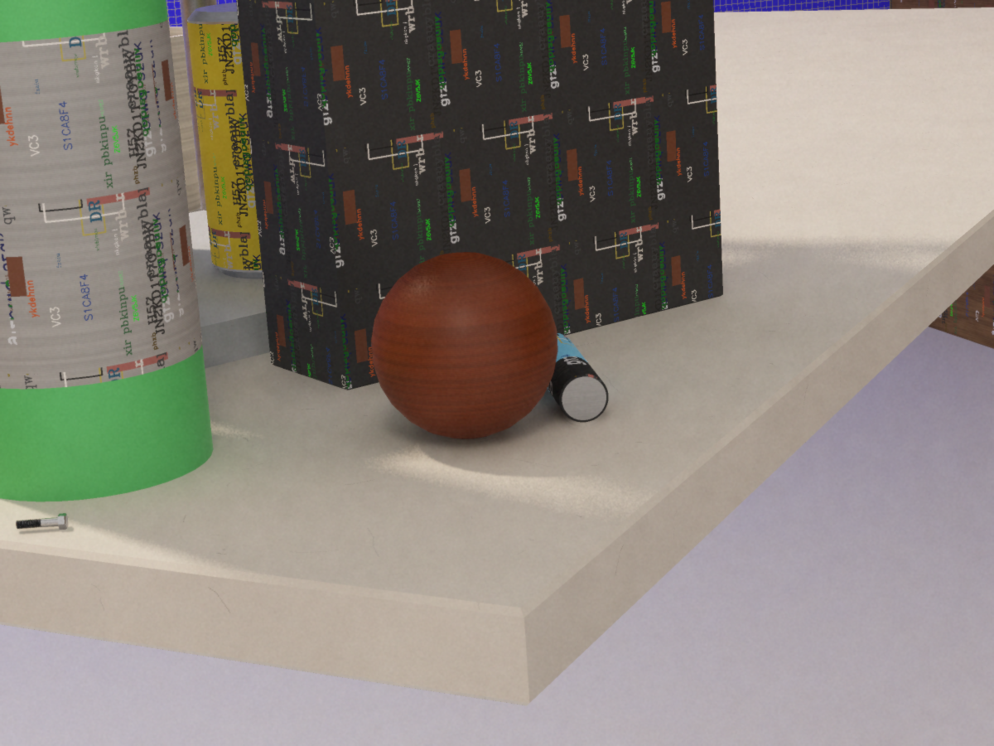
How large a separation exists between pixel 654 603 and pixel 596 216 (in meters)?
2.007

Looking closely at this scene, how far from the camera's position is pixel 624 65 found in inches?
33.10

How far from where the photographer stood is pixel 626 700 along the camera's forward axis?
2.499 metres

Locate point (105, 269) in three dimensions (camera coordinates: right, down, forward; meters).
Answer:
(-0.130, -0.034, 0.657)

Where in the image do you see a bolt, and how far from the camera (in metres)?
(45, 522), 0.643 metres

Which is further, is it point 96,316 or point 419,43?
point 419,43

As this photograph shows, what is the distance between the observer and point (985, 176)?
3.757 ft

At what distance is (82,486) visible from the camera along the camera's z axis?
0.671m

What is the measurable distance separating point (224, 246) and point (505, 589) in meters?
0.386

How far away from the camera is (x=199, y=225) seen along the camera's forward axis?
3.453ft

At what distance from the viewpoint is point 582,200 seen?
2.755 ft

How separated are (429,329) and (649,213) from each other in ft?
0.702

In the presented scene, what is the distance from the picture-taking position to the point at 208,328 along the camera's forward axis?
0.830 metres

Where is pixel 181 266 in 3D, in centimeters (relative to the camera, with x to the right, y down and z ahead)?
(-10.9, -3.7, 68.4)

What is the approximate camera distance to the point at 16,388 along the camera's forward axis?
664 millimetres

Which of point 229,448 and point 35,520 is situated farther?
point 229,448

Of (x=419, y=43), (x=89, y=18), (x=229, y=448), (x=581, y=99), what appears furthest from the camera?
(x=581, y=99)

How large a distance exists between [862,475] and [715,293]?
245.0 cm
